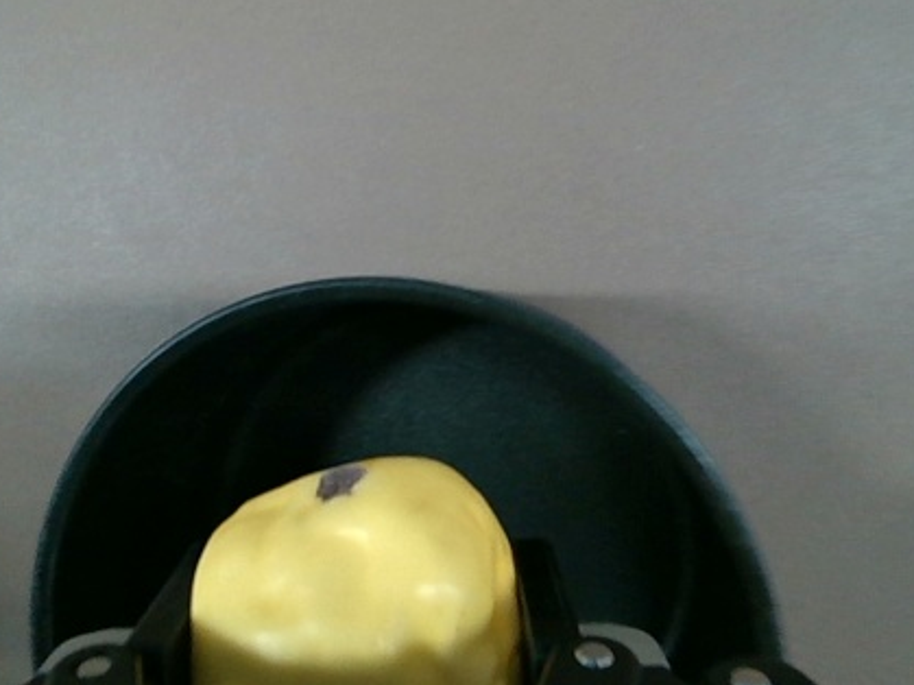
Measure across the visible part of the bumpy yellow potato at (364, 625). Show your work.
Actual size ~ 5.1 cm
Endpoints: (193, 625), (518, 625)
Size in pixels = 518 - 193 = 325 px
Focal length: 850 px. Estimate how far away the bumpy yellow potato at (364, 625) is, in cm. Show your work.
Depth = focal length * actual size / size in pixels = 850 * 5.1 / 325 = 13.3 cm
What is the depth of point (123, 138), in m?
0.29
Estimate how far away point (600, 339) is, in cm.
25.6
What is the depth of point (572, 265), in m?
0.26
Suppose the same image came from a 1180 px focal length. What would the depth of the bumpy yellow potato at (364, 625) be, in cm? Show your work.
Depth = focal length * actual size / size in pixels = 1180 * 5.1 / 325 = 18.5 cm
